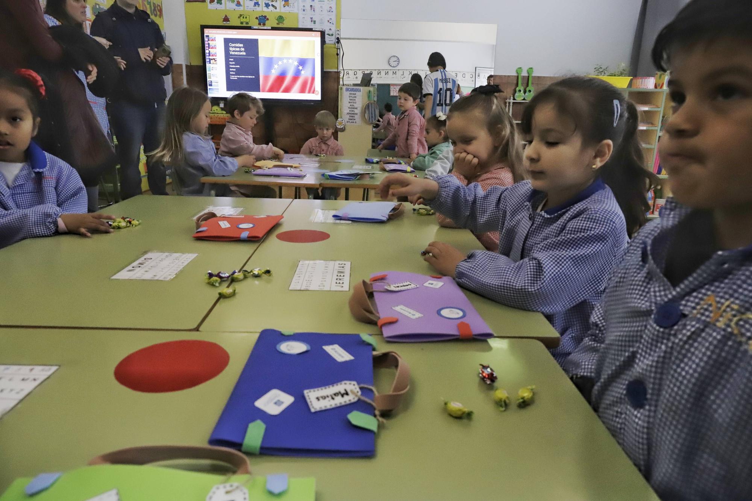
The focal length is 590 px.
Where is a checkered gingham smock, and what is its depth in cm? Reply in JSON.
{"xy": [540, 250], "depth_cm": 122.5}
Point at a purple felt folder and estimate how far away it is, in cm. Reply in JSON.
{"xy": [424, 308], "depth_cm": 106.7}
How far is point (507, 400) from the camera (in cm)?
80.5
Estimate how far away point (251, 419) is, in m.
0.748
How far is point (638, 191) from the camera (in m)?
1.463
